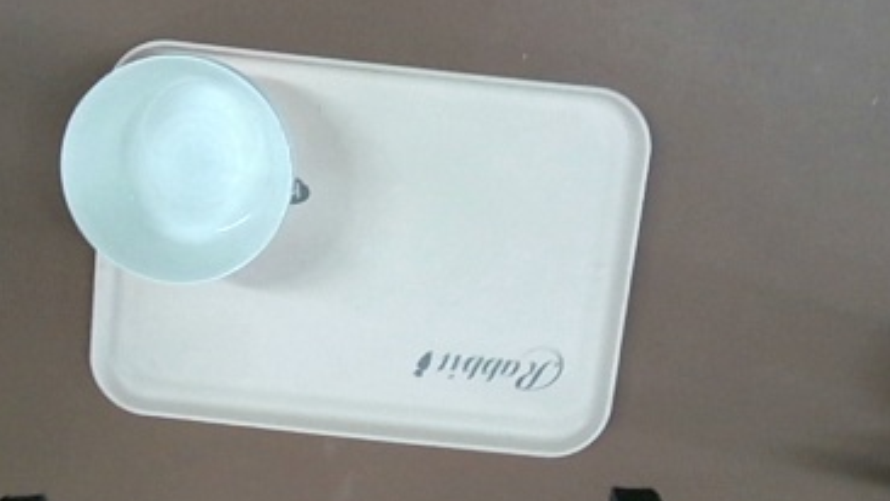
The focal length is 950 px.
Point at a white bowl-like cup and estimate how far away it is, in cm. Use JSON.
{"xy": [178, 169], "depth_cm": 52.1}
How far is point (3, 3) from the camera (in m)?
0.527
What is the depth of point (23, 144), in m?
0.540
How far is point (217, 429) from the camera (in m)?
0.566
